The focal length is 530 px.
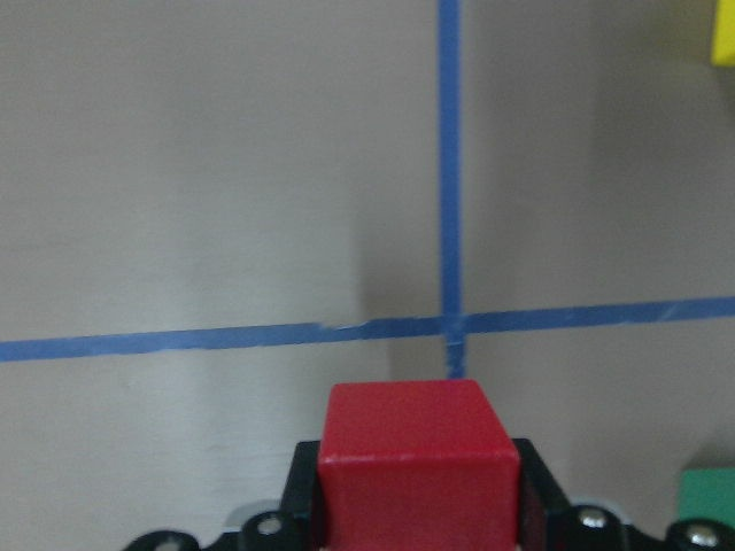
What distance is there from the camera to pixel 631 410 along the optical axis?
277 mm

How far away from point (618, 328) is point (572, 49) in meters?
0.139

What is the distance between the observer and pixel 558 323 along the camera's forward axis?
0.270 m

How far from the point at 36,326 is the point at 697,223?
1.105ft

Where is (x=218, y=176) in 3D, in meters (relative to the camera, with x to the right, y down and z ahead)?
(-0.075, -0.048, 0.261)

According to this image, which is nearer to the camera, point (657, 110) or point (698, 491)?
point (657, 110)

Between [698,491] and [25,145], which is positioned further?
[698,491]

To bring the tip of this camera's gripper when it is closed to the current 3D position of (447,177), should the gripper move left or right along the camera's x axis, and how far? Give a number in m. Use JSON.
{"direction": "right", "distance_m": 0.025}

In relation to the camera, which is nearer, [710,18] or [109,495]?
[710,18]

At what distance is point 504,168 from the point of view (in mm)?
260

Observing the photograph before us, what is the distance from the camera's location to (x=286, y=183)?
261 mm

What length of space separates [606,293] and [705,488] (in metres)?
0.121

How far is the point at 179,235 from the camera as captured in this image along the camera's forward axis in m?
0.264

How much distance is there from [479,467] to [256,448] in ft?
0.582

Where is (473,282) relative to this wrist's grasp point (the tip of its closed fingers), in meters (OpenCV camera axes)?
(0.039, -0.054, 0.107)

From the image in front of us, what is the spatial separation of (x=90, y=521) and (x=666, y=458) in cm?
30.8

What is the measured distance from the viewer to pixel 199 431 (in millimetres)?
276

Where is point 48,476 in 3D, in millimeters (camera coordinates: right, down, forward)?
(-170, 107, 278)

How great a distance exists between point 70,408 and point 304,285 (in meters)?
0.138

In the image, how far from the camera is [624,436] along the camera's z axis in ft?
0.912

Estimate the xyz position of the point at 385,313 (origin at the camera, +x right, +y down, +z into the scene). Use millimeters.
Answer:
(6, 20, 269)

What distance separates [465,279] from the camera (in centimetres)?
26.7

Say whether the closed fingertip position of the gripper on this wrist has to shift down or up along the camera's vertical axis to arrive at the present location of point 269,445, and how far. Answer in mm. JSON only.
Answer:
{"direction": "down", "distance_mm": 31}

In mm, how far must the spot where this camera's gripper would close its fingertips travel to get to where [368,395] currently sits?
25

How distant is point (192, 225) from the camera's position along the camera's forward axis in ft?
0.864
